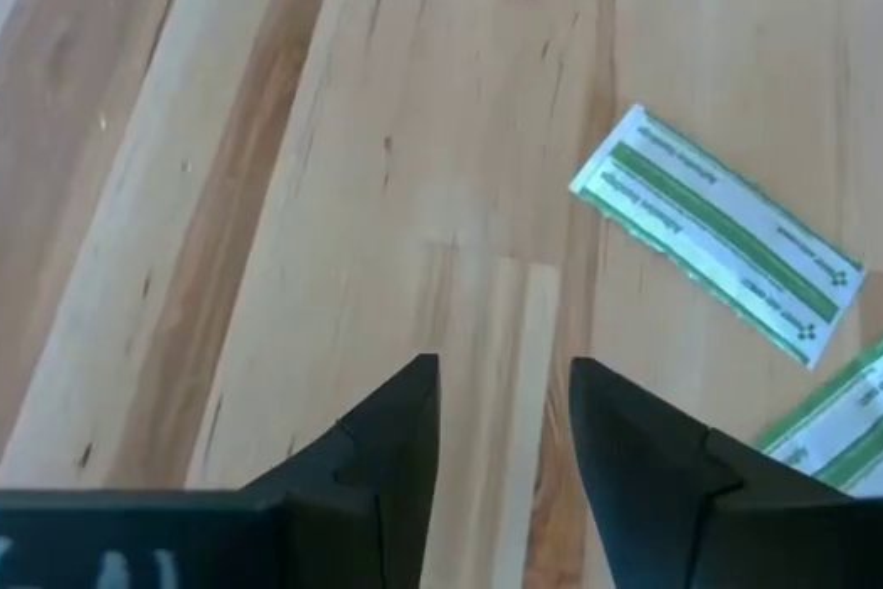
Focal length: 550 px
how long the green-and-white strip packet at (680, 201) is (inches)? Approximately 4 inches.
